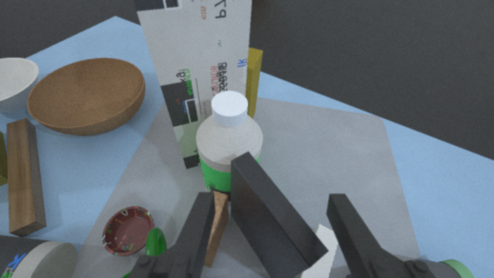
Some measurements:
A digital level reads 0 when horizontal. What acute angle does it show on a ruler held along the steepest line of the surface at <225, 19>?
90 degrees.
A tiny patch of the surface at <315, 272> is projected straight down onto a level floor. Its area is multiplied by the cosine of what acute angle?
0 degrees.
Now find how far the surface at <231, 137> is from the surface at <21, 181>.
27 cm.
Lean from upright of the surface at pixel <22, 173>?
90 degrees.
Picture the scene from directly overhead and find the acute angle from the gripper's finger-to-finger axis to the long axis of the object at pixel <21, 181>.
56 degrees.
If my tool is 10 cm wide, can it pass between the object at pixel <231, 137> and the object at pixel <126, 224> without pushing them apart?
No.
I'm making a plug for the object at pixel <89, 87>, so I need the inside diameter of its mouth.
15 cm.
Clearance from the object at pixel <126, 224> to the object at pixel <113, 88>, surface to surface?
12 cm.
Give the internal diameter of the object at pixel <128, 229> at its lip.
5 cm.
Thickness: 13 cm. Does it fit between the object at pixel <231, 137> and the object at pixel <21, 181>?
Yes.
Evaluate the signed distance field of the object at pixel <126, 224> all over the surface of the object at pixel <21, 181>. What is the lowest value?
8 cm.
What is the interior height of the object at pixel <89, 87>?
5 cm.
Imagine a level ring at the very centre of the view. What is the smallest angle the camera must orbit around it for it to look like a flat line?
53 degrees.
